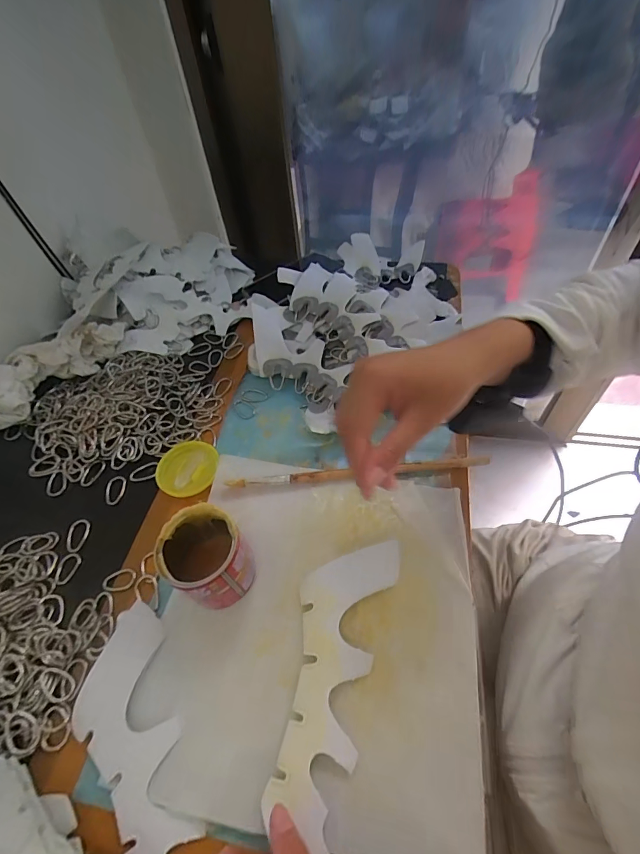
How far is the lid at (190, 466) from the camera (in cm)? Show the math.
Opposite edges: (155, 469), (216, 469)
Physical size across the line of sight ≈ 6.6 cm
Size in the image = 216 - 155 = 61 px
Focal length ≈ 400 px
Depth = focal length × physical size / size in the image = 400 × 6.6 / 61 = 43.3 cm
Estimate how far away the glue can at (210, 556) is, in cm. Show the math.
Opposite edges: (167, 521), (243, 597)
Physical size across the line of sight ≈ 9.0 cm
Size in the image = √((243 - 167)² + (597 - 521)²) = 107 px
Depth = focal length × physical size / size in the image = 400 × 9.0 / 107 = 33.6 cm
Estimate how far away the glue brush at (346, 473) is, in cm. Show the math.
Opposite edges: (225, 486), (489, 462)
Physical size across the line of sight ≈ 27.2 cm
Size in the image = √((489 - 225)² + (486 - 462)²) = 265 px
Depth = focal length × physical size / size in the image = 400 × 27.2 / 265 = 41.1 cm
